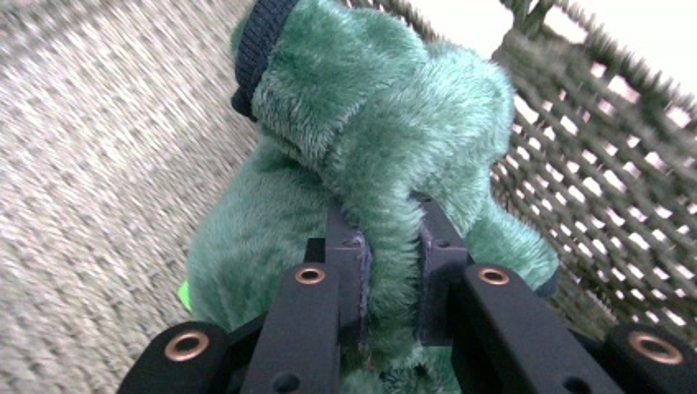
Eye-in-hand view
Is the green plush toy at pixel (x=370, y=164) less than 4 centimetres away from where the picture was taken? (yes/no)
No.

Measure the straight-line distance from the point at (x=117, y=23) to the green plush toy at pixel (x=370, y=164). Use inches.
roughly 8.9 inches

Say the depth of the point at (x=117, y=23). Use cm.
Around 22.2 centimetres.

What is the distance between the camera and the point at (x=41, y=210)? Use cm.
Somewhere near 18.9 centimetres.

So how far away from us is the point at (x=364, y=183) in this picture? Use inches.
I'd estimate 3.5 inches.

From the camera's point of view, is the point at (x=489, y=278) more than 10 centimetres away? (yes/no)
No.

